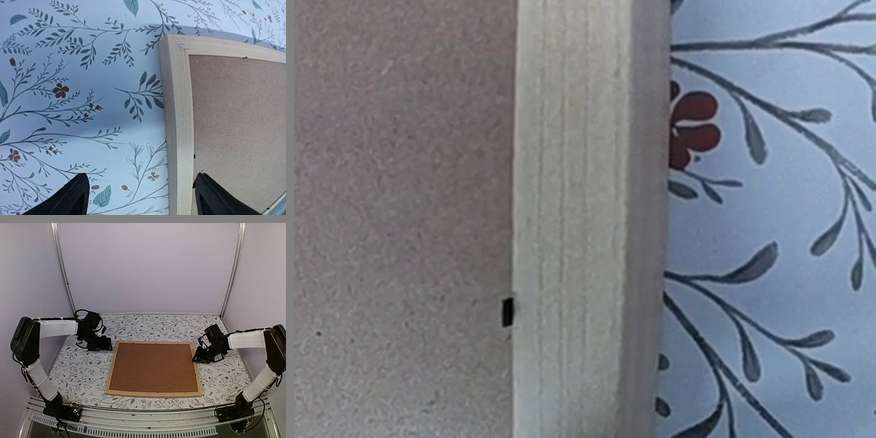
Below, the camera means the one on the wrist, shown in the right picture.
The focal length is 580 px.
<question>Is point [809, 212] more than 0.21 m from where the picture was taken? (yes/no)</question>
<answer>No.</answer>
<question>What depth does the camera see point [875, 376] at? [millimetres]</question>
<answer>91 mm.</answer>
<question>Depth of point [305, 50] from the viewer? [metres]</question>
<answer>0.115 m.</answer>
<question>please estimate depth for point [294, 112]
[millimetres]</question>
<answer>118 mm.</answer>
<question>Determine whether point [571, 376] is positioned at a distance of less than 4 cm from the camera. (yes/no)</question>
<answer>No.</answer>
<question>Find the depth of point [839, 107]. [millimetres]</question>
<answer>91 mm.</answer>
